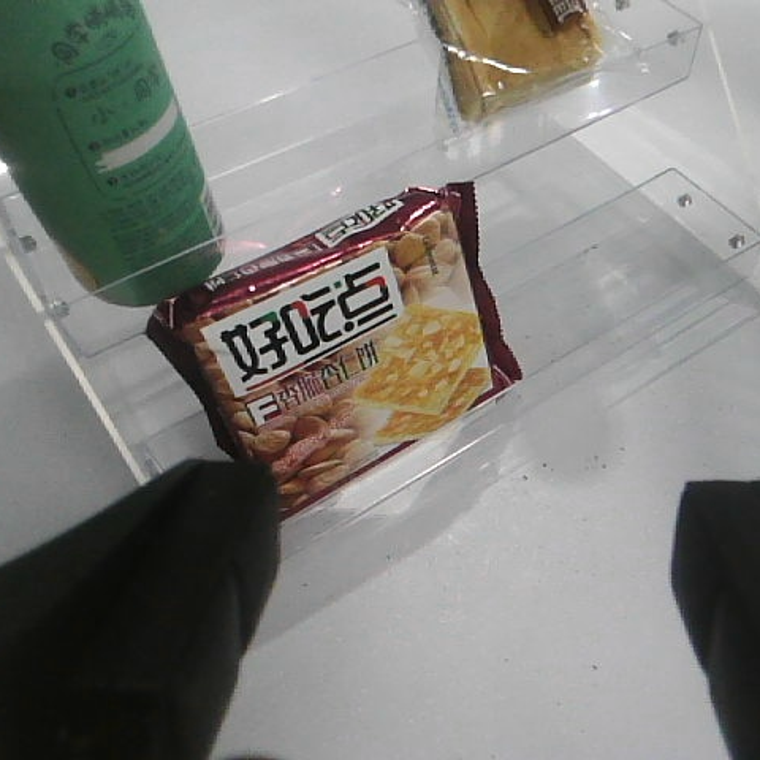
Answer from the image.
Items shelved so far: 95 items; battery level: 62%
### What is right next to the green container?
A maroon snack packet

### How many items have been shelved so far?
So far, 95 items have been shelved.

### Depth to the green bottle located at (100, 143), please. Use centimeters.
About 27.0 cm

### For a two-finger grasp, how wide is the brown-and-white snack packet located at (338, 357)? Use centimeters.
About 13.4 cm

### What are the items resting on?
They are resting on a clear plastic rack.

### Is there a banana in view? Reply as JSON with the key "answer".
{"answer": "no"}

